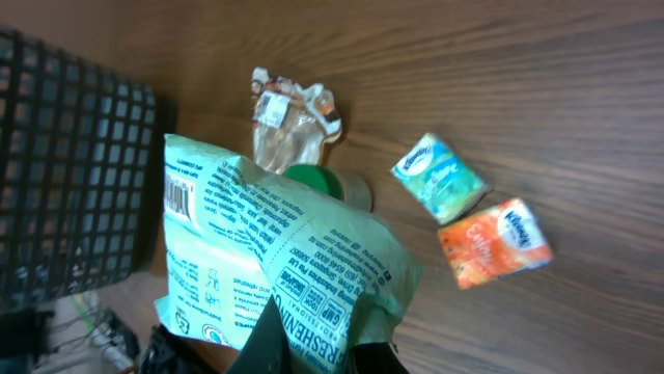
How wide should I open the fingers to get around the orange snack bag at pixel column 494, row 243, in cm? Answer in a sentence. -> The orange snack bag at pixel column 494, row 243 has a width of 5.1 cm.
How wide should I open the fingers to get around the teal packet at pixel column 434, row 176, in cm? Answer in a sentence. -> The teal packet at pixel column 434, row 176 has a width of 4.9 cm.
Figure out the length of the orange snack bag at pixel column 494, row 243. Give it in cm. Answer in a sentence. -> At full length, the orange snack bag at pixel column 494, row 243 measures close to 7.2 cm.
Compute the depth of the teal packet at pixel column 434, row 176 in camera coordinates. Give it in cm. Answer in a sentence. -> The teal packet at pixel column 434, row 176 has a depth from the camera of 29.4 cm.
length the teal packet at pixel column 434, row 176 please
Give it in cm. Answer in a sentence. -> In the real world, the longest dimension of the teal packet at pixel column 434, row 176 is about 7.4 cm.
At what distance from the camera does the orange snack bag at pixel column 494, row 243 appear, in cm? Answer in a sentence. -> Seen from the camera, the orange snack bag at pixel column 494, row 243 lies at a depth of 26.6 cm.
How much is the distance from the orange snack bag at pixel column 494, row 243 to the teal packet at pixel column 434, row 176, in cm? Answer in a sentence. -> distance from the orange snack bag at pixel column 494, row 243 to the teal packet at pixel column 434, row 176 is roughly 7.3 cm
